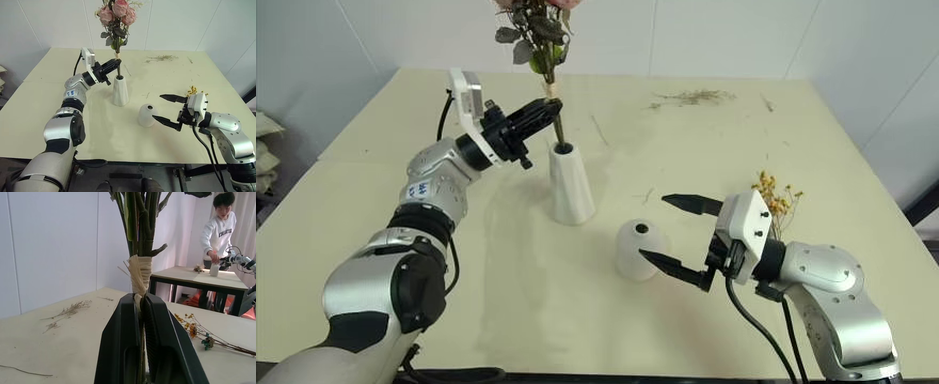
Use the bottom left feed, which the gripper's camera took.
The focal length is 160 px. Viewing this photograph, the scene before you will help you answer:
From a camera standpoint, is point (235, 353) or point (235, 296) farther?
point (235, 296)

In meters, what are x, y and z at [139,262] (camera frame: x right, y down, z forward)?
(0.007, -0.015, 0.096)

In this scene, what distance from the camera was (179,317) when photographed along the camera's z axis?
590 mm

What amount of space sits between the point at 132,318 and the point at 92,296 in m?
0.735

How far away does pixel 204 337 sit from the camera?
0.452 meters

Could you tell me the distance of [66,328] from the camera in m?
0.485

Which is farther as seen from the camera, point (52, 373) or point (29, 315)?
point (29, 315)

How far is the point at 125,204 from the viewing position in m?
0.091

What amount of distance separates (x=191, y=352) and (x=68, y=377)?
325 millimetres

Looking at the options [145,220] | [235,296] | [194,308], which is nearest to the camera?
[145,220]

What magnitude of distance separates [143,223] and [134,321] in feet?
0.193

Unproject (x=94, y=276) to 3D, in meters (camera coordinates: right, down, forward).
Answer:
(-0.170, -0.060, 0.830)

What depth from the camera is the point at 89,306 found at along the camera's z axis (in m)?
0.658

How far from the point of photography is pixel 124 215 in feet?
0.313

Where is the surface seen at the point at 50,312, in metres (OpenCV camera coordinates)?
(-0.280, 0.089, 0.588)

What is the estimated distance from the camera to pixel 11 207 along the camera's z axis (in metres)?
0.479

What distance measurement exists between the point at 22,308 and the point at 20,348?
0.715 ft

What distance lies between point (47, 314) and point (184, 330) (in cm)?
58.8

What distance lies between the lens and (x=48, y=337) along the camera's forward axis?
17.14 inches

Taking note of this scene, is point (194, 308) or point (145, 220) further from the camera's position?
point (194, 308)

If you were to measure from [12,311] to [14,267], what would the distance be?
146 mm

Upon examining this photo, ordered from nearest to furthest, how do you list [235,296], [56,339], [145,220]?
[145,220] < [56,339] < [235,296]

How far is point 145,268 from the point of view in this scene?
0.097m
